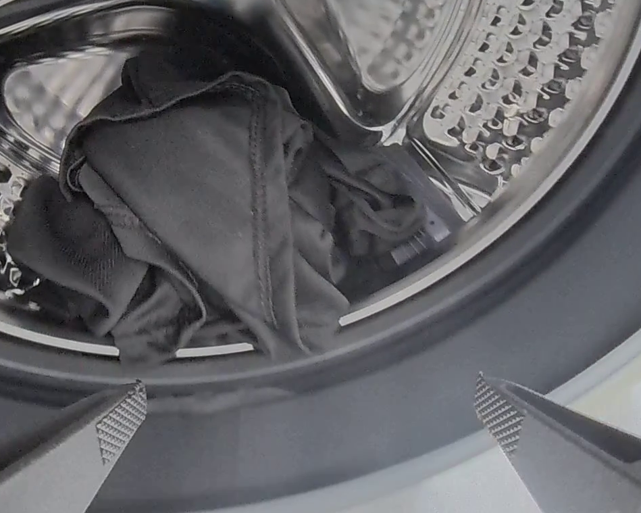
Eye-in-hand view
(1) How far off is the point at x=50, y=231 from whoever took this picture? I need it in centimetres. Tell me briefly.
Solution: The depth is 12.7 cm.
(2) depth of the dark clothes at x=208, y=219
I need it in centimetres. Tell me briefly.
Solution: Roughly 13.1 cm from the viewpoint.
(3) does the point at x=588, y=139 exceed 8 cm in distance from the camera
Solution: Yes.
